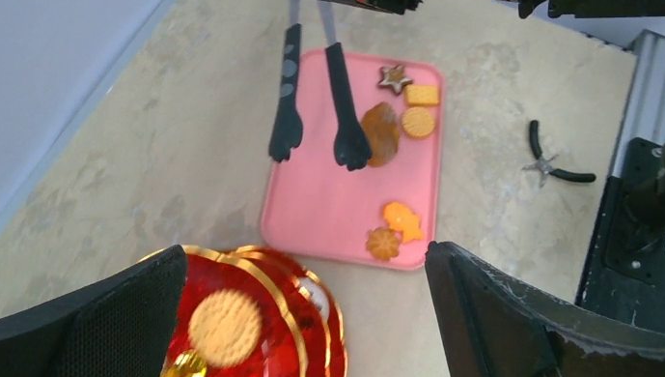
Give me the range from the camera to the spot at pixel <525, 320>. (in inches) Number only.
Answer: 3.3
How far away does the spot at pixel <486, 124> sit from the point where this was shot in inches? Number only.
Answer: 23.4
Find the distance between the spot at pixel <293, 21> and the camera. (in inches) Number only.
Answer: 25.5
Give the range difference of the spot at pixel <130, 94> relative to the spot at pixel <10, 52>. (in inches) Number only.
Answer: 4.4
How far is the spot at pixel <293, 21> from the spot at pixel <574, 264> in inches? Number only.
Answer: 21.0
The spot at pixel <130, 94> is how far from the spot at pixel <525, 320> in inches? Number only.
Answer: 25.1
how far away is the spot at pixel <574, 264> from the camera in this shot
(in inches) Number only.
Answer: 21.0
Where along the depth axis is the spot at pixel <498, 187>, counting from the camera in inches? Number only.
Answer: 22.2
